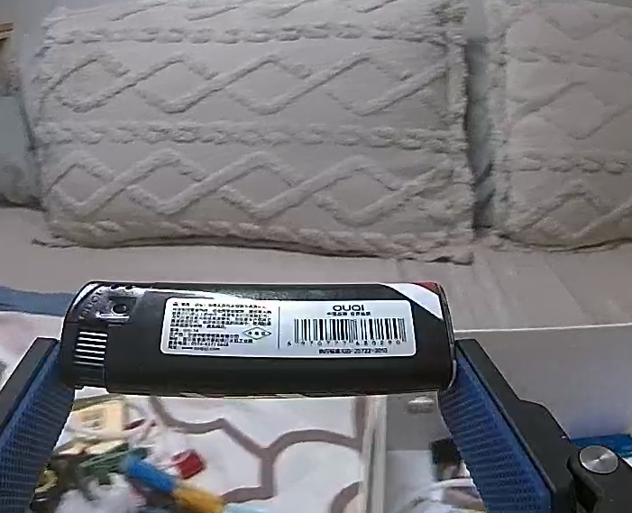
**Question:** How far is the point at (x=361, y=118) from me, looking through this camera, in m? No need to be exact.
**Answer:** 0.75

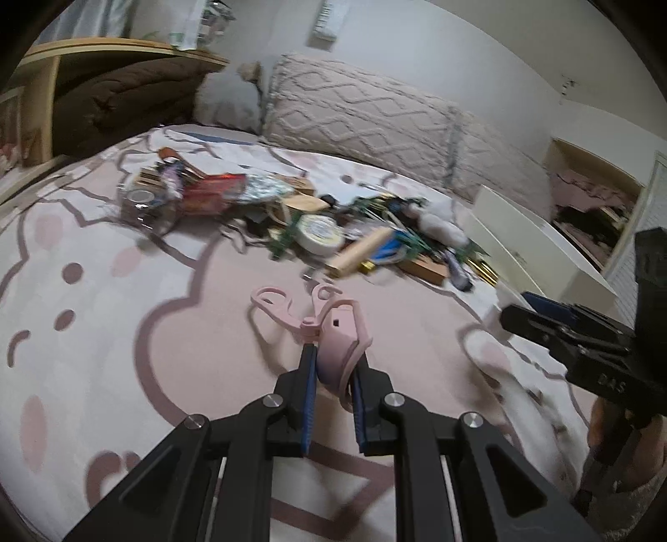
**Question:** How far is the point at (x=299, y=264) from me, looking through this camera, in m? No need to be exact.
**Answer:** 0.25

